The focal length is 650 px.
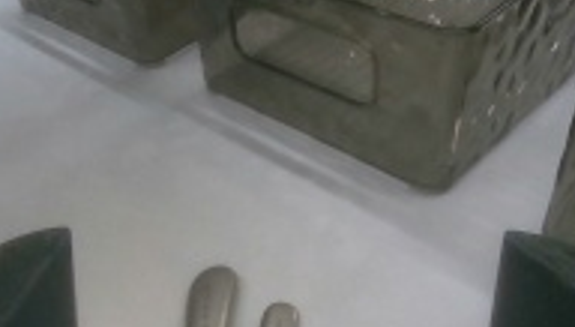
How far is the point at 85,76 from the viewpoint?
38.2 centimetres

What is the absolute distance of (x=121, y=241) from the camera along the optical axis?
0.888 feet

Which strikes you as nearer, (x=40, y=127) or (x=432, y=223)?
(x=432, y=223)

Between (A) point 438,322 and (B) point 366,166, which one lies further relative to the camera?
(B) point 366,166

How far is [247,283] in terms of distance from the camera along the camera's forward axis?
251 mm

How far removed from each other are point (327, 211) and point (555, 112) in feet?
0.427

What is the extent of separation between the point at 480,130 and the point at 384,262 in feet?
0.244

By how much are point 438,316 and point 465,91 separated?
86mm

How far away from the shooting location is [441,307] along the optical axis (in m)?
0.239

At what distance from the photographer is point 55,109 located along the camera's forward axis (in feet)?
1.163

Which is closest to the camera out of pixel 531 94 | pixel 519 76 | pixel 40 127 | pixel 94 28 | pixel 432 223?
pixel 432 223

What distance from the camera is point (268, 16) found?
0.300 m

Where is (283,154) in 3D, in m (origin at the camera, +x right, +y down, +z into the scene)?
(-0.003, -0.004, 0.314)

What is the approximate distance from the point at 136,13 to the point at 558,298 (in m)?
0.317

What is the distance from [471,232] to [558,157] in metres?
0.066

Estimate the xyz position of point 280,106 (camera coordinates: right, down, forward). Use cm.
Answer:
(-0.4, -2.7, 32.7)

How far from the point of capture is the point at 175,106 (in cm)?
35.1

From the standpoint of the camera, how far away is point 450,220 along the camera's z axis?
0.900 feet

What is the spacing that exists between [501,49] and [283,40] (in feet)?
0.304

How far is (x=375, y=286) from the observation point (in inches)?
9.77

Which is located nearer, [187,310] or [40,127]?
[187,310]

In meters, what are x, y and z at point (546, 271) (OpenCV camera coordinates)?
(0.034, 0.014, 0.089)

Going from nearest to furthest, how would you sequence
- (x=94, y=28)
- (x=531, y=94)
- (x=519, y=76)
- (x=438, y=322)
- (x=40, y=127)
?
(x=438, y=322) < (x=519, y=76) < (x=531, y=94) < (x=40, y=127) < (x=94, y=28)
